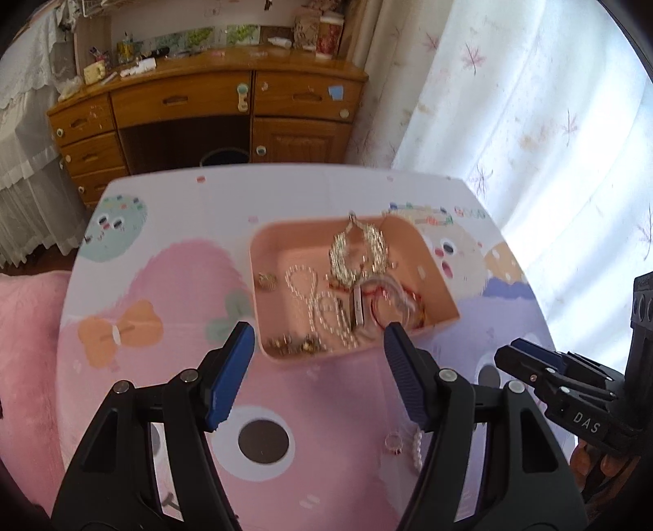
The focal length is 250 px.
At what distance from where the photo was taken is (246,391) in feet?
0.600

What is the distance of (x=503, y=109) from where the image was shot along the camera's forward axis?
31.1 centimetres

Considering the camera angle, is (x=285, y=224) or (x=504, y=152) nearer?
(x=285, y=224)

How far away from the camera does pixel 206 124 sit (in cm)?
90.8

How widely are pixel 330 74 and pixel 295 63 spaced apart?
116 mm

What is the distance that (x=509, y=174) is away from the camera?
333 mm

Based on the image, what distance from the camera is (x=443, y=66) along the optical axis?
338 mm

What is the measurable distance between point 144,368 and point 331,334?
0.595ft

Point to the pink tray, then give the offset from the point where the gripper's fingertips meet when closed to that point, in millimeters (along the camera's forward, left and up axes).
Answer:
[432,261], offset (108, -115, 29)

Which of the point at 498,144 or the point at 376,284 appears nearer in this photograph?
the point at 376,284

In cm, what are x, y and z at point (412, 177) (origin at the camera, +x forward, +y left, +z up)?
(41.2, -16.5, 14.0)

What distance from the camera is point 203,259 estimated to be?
248 millimetres

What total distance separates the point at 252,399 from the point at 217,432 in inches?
1.76

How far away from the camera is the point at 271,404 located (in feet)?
0.592

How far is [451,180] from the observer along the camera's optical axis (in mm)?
446

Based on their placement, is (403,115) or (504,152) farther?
(403,115)

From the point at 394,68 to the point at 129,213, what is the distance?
0.682 m

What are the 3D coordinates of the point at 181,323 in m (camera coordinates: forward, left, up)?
(0.204, 0.130, -0.063)
